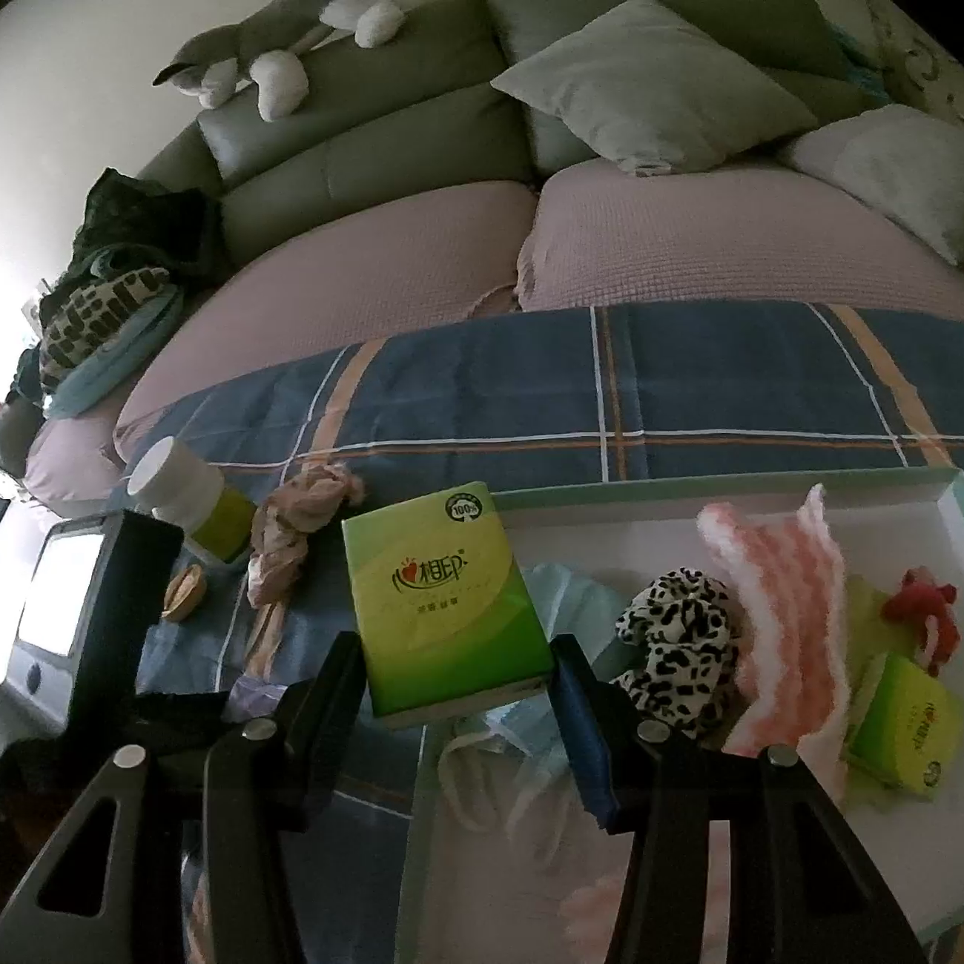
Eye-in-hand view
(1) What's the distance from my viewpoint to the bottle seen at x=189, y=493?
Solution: about 259 mm
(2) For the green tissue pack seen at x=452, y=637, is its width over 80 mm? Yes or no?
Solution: no
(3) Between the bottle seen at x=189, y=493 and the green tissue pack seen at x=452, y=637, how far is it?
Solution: about 229 mm
